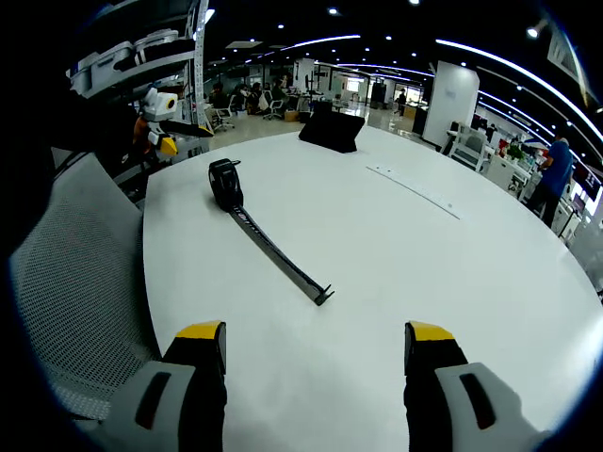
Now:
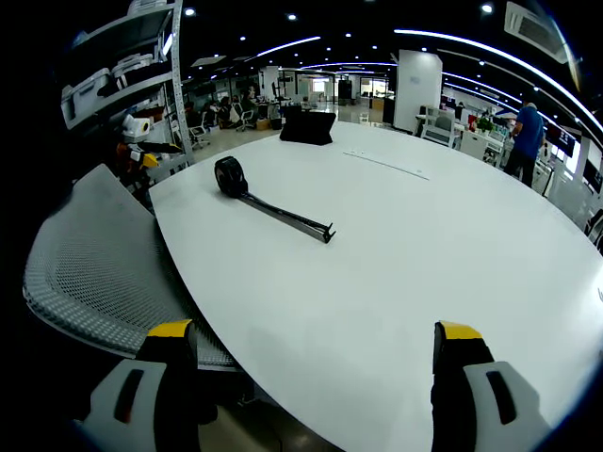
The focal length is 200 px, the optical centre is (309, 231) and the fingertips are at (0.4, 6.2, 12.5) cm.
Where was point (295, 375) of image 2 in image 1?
out of view
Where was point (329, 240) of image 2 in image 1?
[323, 302]
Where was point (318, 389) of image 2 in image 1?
out of view
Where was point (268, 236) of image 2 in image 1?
[250, 279]
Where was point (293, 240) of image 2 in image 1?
[280, 292]
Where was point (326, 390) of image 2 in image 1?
out of view
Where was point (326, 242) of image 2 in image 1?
[319, 304]
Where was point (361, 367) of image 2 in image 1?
out of view
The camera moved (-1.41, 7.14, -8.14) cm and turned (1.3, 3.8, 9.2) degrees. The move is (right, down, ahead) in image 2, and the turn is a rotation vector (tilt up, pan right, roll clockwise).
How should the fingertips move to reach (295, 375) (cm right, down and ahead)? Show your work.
In image 1: out of view, so can't triangulate
Depth by eye: about 16.0 cm
Right of the camera: about -1.3 cm
Down from the camera: about 14.2 cm
From the fingertips = (right, down, depth) - fingertips = (-1.3, 14.2, 16.0) - (0.4, 6.2, 12.5) = (-1.7, 8.0, 3.5) cm
Is that point where the fingertips would close? no
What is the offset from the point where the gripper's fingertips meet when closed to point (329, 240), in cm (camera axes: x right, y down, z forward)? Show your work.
In image 1: (323, 302)
Lens distortion: small
Corrected for the turn = (323, 302) rotated by (-1.3, -3.8, -9.2) degrees = (321, 305)
Disparity in y = 305 - 240 = 65 px
Pixels from centre = 305 - 231 = 74 px
Depth = (focal length * move down - pixels from centre * move ahead) / disparity = (200 * 7.14 - 74 * (-8.14)) / 65 = (1428 - (-602.36)) / 65 = 2030.36 / 65 = 31.2 cm
Right of the camera = (x - centre x) * depth / focal length = (329 - 309) * 31.2 / 200 = 3.1 cm
Down from the camera = (y - centre y) * depth / focal length = (240 - 231) * 31.2 / 200 = 1.4 cm
From the fingertips = (right, down, depth) - fingertips = (3.1, 1.4, 31.2) - (0.4, 6.2, 12.5) = (2.7, -4.8, 18.7) cm
Is that point where the fingertips would close? no
